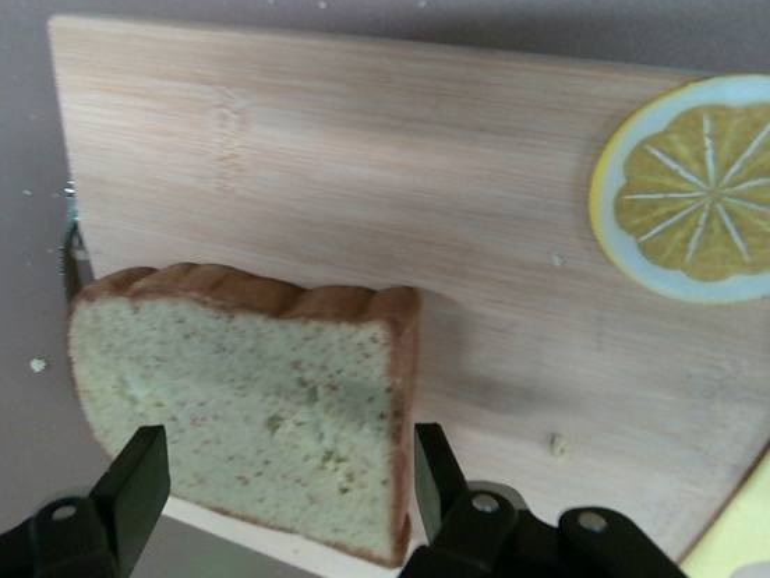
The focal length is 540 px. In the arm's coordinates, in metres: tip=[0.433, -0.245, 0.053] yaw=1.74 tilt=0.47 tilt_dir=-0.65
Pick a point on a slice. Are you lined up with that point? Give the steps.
Slice: pixel (278, 383)
Going straight down, the gripper lands at: (319, 391)
Gap right in the image: about -0.015 m
Gap up in the image: about 0.000 m
Image right, in the arm's axes = (cos(yaw), sin(yaw)) = (cos(1.74), sin(1.74)) = (-0.168, 0.986)
Image up, in the arm's axes = (-sin(yaw), cos(yaw)) = (-0.986, -0.168)
Move = gap right * image right + gap up * image up = -0.015 * (-0.168, 0.986) + 0.000 * (-0.986, -0.168) = (0.003, -0.015) m
New position = tip + move = (0.433, -0.245) + (0.003, -0.015) = (0.436, -0.260) m
Length of the move = sqrt(0.003^2 + (-0.015)^2) = 0.015 m
Lined up (within 0.02 m)? 0.015 < 0.02, so yes
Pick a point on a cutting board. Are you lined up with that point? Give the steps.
Cutting board: pixel (306, 159)
Going straight down, the gripper lands at: (319, 391)
Gap right in the image: about -0.009 m
Gap up in the image: about 0.076 m
Image right, in the arm's axes = (cos(yaw), sin(yaw)) = (cos(1.74), sin(1.74)) = (-0.168, 0.986)
Image up, in the arm's axes = (-sin(yaw), cos(yaw)) = (-0.986, -0.168)
Move = gap right * image right + gap up * image up = -0.009 * (-0.168, 0.986) + 0.076 * (-0.986, -0.168) = (-0.073, -0.022) m
New position = tip + move = (0.433, -0.245) + (-0.073, -0.022) = (0.360, -0.267) m
Length of the move = sqrt((-0.073)^2 + (-0.022)^2) = 0.076 m
Lined up (within 0.02 m)? 0.076 >= 0.02, so no
